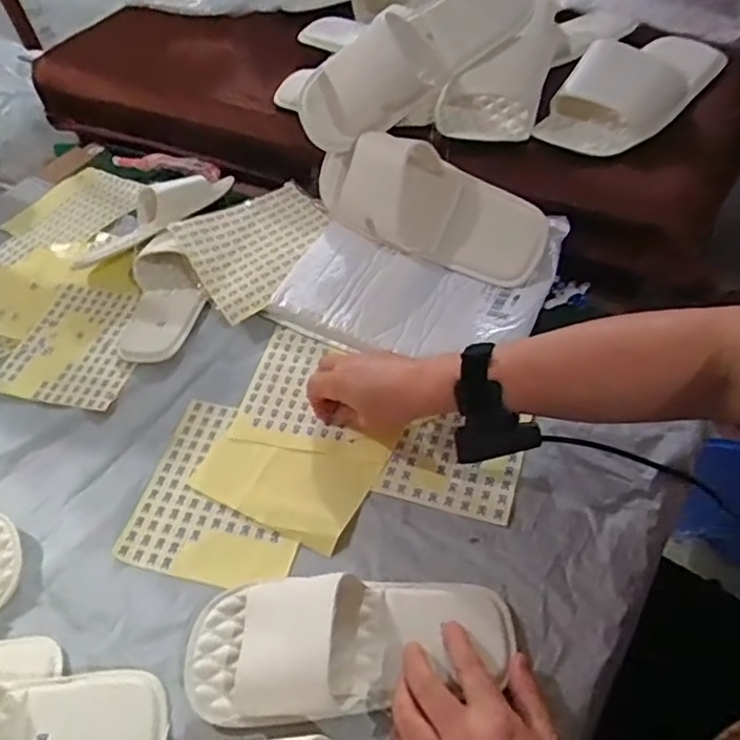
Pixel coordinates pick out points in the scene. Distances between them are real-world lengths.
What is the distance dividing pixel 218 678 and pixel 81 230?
0.66 metres

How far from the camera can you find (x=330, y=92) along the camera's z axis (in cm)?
69.6

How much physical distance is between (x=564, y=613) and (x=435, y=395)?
0.19 metres

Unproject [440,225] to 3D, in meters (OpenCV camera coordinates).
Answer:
(0.075, -0.156, 0.691)

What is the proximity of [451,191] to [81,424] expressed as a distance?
45.6 cm

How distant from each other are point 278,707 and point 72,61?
1.00m

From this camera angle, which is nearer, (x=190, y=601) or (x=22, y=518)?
(x=190, y=601)

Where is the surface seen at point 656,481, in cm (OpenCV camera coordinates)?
(23.7, 9.1, 54.8)

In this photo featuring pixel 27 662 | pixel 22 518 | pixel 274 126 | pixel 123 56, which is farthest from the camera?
pixel 123 56

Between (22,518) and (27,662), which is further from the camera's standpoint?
(22,518)

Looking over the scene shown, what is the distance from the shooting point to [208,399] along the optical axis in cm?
65.5

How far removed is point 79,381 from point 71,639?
10.90 inches

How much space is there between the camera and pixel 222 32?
3.198ft

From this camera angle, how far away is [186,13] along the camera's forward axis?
107.2cm

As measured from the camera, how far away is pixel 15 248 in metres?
0.85

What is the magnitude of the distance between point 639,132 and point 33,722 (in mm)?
759

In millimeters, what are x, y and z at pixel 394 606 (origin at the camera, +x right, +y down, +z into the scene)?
(18, 179, 500)

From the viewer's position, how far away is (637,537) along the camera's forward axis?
20.37 inches

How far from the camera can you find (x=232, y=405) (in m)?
0.65

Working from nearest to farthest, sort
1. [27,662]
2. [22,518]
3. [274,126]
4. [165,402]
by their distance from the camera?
[27,662], [22,518], [165,402], [274,126]

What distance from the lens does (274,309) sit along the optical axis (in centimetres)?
69.8

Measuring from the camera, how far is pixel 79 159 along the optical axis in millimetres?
1010

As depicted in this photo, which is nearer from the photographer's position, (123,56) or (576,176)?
(576,176)
